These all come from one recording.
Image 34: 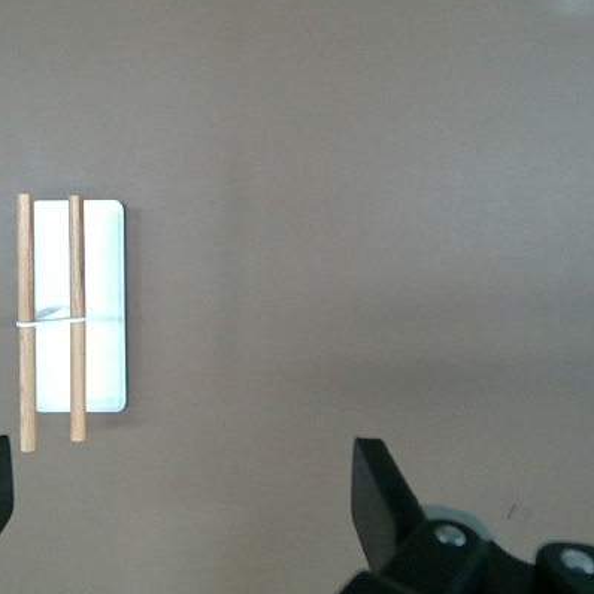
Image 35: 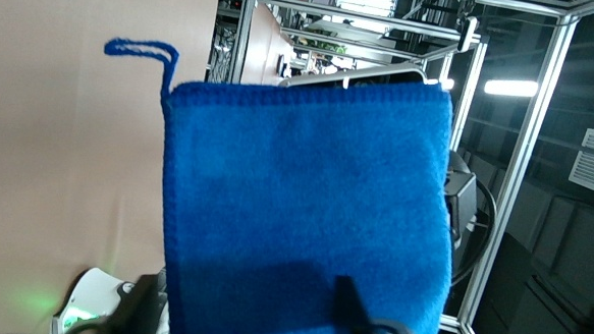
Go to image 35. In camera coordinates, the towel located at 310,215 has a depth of 15.3 centimetres.
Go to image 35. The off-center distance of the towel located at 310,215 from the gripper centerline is 2.5 centimetres to the right.
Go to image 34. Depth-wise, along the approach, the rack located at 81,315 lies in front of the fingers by 39.6 centimetres.
